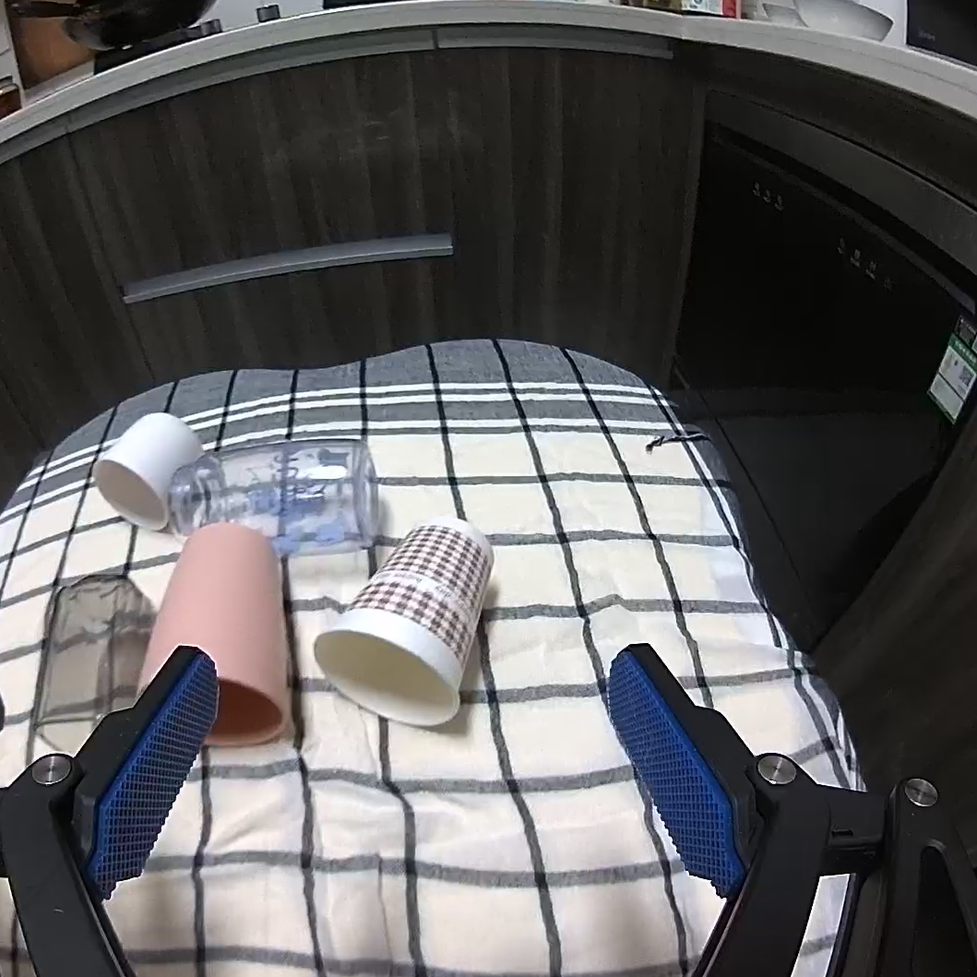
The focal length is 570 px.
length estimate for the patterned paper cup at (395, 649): 10.3 cm.
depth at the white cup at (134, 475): 34.9 cm.
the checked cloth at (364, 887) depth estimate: 21.6 cm.
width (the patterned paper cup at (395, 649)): 5.9 cm.
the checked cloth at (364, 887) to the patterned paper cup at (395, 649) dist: 11.6 cm.
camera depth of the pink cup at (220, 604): 26.4 cm.
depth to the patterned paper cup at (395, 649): 23.7 cm.
